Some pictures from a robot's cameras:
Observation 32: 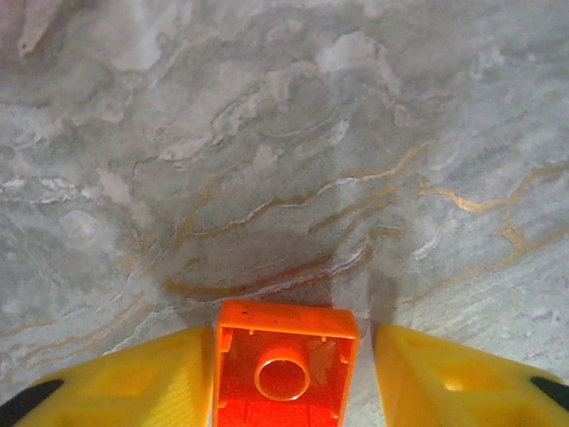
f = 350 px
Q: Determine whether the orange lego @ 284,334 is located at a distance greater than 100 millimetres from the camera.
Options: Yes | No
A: No
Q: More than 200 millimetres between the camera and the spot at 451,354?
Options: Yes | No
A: No
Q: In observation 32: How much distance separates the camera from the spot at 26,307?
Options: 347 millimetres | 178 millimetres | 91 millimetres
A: 91 millimetres
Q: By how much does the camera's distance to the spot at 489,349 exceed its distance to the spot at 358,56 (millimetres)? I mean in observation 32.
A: 21 millimetres.
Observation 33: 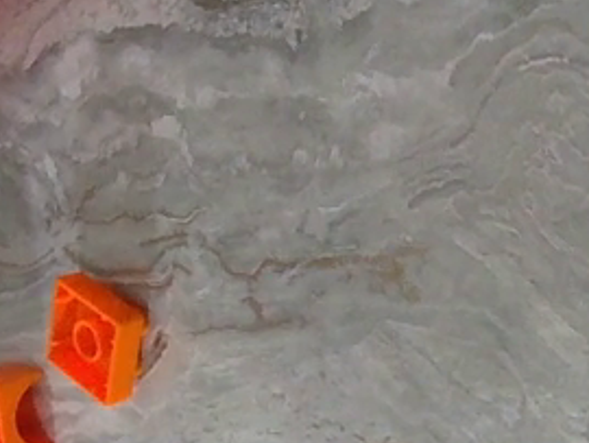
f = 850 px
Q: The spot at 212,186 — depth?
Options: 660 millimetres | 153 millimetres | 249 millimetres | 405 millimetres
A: 249 millimetres
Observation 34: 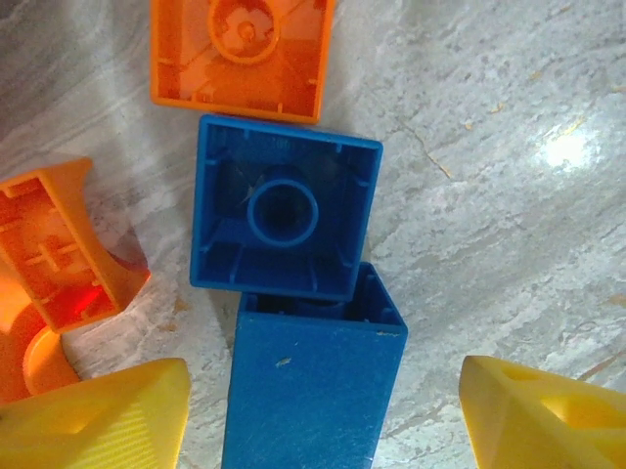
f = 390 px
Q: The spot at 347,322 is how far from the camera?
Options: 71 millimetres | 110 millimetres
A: 71 millimetres
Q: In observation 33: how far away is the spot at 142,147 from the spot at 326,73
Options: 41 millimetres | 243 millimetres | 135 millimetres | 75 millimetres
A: 75 millimetres
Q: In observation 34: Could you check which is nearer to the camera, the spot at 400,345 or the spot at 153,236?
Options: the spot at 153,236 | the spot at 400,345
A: the spot at 400,345
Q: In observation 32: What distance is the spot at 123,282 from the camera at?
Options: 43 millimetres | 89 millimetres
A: 89 millimetres
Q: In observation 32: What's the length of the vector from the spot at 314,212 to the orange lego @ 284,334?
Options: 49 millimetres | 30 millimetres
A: 30 millimetres
